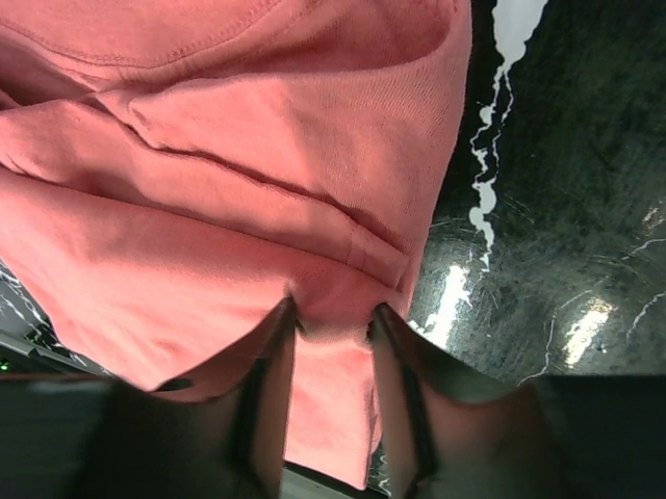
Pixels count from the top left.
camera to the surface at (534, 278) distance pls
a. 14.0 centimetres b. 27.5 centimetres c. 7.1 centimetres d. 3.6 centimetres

a.

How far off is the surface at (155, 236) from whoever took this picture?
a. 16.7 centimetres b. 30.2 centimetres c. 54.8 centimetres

a.

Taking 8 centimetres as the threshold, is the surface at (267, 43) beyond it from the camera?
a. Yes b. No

a.

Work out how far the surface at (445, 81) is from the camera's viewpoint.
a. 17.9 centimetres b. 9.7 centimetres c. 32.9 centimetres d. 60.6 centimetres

b.

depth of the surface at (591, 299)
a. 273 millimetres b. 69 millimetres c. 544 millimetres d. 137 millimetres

d.

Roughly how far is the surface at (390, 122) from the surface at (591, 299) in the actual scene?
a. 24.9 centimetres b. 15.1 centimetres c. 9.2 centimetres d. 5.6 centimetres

c.

